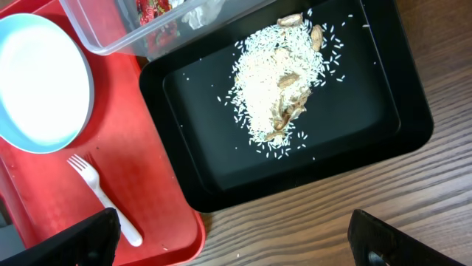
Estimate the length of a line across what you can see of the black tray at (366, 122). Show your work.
Physical span ≈ 27.0 cm
Edge pixels: (159, 132), (410, 55)
Span in the image = √((410 − 159)² + (132 − 55)²) = 263 px
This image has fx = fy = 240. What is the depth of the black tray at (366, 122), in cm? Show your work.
Distance from the camera = focal length × physical span ÷ span in the image = 240 × 27.0 ÷ 263 = 24.6 cm
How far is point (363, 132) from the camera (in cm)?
27.3
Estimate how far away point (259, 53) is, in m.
0.277
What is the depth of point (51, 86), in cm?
33.3
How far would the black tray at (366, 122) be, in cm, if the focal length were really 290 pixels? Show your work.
Distance from the camera = focal length × physical span ÷ span in the image = 290 × 27.0 ÷ 263 = 29.8 cm
